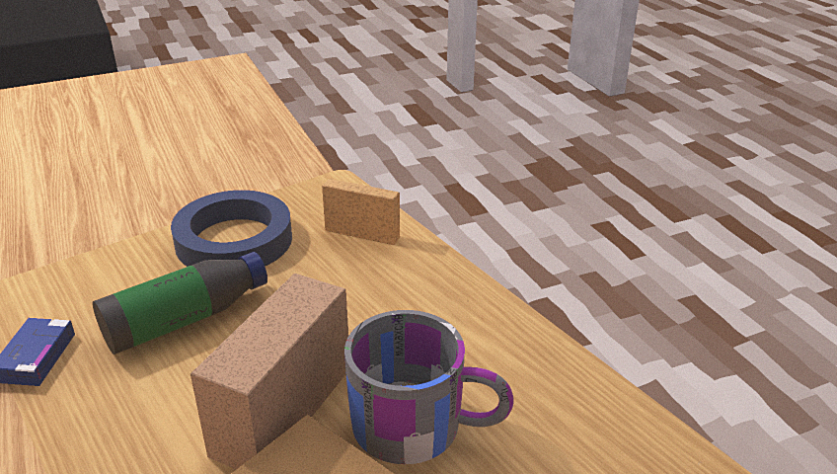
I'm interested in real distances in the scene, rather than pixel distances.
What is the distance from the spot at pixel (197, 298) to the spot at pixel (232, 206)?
roughly 6.6 inches
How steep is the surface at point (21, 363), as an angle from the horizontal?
roughly 0°
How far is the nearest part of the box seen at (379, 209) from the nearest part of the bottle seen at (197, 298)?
roughly 3.9 inches
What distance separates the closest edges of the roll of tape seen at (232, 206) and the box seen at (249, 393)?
roughly 4.9 inches
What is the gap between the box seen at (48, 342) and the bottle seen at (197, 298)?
roughly 0.8 inches
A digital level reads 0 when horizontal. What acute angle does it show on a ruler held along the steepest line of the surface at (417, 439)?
roughly 88°
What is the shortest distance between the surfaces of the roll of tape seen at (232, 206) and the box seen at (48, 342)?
roughly 4.6 inches
